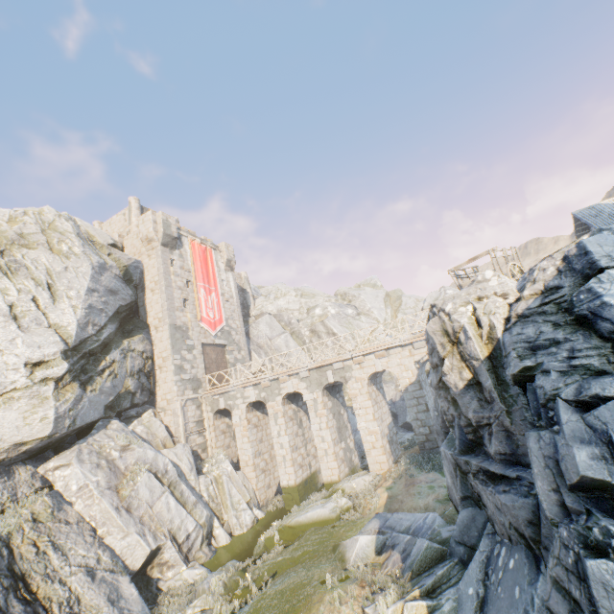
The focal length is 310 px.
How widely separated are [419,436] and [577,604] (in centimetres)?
1238

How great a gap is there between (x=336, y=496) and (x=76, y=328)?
15575 millimetres

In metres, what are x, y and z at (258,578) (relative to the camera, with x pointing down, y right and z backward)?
(9.97, -1.78, -11.29)

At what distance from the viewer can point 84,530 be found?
12.8m

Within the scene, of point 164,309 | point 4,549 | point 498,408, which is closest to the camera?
point 498,408

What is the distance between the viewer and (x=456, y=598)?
749 centimetres

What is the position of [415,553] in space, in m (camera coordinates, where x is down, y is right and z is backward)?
(7.15, 3.16, -8.91)

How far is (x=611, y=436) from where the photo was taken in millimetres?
4633

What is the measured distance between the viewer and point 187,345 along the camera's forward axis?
23.5 metres

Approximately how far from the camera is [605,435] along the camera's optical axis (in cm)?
471

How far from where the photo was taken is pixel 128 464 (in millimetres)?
15750

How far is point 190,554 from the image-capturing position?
14906 mm

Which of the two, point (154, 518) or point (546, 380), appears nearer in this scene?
point (546, 380)

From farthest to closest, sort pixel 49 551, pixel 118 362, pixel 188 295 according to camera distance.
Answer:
pixel 188 295
pixel 118 362
pixel 49 551

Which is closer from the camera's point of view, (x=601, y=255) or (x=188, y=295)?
(x=601, y=255)

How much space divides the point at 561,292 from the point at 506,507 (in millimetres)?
4820

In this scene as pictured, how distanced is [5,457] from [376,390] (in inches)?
724

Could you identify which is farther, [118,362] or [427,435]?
[118,362]

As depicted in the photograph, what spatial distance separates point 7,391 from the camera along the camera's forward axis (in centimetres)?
1338

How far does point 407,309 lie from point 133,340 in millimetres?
32148

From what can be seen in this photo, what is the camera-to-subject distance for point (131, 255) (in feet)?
83.9

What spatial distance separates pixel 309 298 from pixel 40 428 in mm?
31921

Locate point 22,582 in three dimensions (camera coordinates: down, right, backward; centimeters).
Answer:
(903, -932, -1005)
